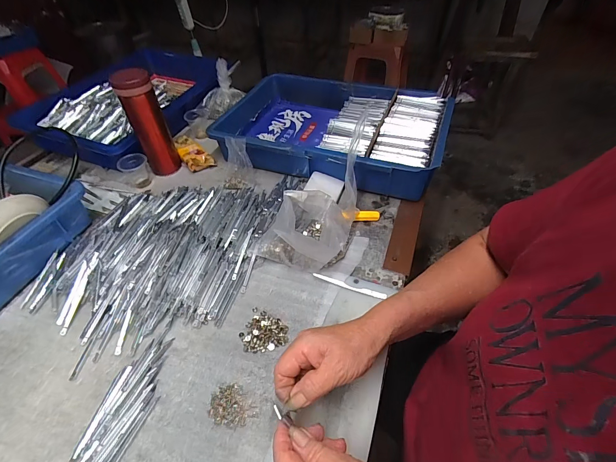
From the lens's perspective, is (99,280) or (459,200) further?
(459,200)

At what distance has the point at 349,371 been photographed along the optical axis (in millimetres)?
272

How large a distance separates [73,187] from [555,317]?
60.0 centimetres

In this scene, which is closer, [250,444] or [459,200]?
[250,444]

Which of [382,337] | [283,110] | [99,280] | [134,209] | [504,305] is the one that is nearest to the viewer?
[504,305]

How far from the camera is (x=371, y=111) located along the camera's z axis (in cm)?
65.6

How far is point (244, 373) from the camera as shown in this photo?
1.183 feet

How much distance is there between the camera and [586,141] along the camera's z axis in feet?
4.736

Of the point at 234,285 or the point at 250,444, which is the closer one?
the point at 250,444

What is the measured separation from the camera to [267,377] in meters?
0.358

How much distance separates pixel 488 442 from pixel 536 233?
16.0 cm

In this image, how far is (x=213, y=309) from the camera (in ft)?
1.356

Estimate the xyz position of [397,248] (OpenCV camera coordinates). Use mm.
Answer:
(135, 26, 469)

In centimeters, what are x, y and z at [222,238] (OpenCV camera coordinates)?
(-13.0, 1.1, 47.2)

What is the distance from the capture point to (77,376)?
0.366 m

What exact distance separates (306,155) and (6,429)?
0.507 m

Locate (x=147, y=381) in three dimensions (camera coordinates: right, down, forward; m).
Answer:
(-0.182, 0.170, 0.353)

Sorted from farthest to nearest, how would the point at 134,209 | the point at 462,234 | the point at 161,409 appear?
the point at 462,234 → the point at 134,209 → the point at 161,409

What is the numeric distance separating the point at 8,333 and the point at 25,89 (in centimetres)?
157.4

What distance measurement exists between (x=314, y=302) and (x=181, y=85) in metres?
0.744

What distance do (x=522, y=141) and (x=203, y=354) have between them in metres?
1.739

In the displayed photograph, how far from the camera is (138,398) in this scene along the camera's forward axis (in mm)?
342

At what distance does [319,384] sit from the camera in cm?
26.9
